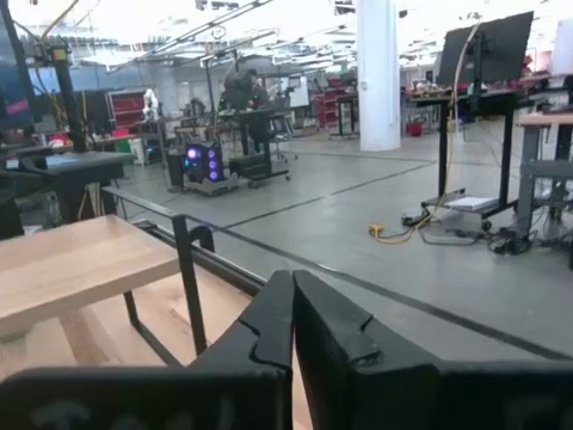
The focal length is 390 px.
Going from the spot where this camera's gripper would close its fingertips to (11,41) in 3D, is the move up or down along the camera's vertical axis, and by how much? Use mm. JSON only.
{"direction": "up", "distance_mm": 415}

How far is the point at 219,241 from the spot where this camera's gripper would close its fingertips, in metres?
3.117

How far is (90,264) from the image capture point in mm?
291

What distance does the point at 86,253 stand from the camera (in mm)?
316

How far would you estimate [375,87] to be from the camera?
220.00 inches

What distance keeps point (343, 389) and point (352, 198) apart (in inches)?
157.93

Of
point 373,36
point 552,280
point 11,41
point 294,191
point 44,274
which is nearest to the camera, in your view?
point 44,274

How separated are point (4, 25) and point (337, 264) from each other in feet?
7.057

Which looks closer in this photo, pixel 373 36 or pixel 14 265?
pixel 14 265

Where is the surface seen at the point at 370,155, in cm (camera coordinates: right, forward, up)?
(118.2, 564.2, 83.9)

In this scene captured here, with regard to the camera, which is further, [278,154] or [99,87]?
[278,154]

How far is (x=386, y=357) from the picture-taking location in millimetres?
61

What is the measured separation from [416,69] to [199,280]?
615.2 cm

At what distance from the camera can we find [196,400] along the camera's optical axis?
0.035 m

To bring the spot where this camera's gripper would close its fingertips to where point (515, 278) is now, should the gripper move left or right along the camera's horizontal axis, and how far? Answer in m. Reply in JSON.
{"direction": "right", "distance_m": 1.258}

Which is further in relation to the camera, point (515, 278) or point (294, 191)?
point (294, 191)

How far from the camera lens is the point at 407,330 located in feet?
6.082

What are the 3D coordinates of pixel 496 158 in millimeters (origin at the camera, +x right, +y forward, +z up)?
(2280, 4435, 620)

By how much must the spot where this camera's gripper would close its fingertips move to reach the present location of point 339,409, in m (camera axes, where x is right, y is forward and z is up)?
(0.008, -0.043, -0.014)

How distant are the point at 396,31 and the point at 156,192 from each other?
153.53 inches

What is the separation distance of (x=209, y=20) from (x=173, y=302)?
5354 millimetres

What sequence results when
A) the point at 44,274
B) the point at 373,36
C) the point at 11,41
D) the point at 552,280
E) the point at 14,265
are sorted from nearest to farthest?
the point at 44,274 → the point at 14,265 → the point at 11,41 → the point at 552,280 → the point at 373,36

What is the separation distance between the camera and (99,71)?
15.279 feet

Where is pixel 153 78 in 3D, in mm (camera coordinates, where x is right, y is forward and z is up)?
(-1777, 5028, 1822)

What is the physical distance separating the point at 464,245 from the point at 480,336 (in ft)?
3.549

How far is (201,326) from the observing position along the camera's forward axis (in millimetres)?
318

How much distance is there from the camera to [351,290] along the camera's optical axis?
7.399ft
